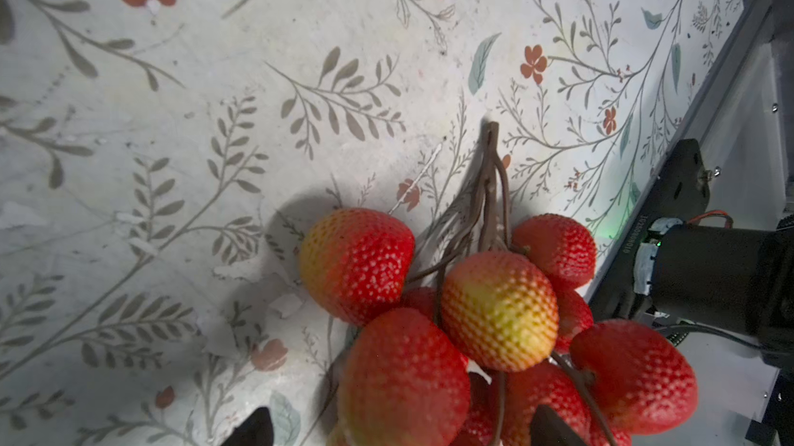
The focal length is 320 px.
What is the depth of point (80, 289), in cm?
9.1
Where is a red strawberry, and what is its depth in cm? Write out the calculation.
Pixel: (644, 388)
Endpoints: (595, 399), (677, 350)
Size in pixels = sqrt((677 - 595)^2 + (399 - 350)^2) = 96 px
Physical size ≈ 3.1 cm
Depth = focal length * physical size / size in pixels = 320 * 3.1 / 96 = 10.3 cm
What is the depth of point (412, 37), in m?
0.132
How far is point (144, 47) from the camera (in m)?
0.091
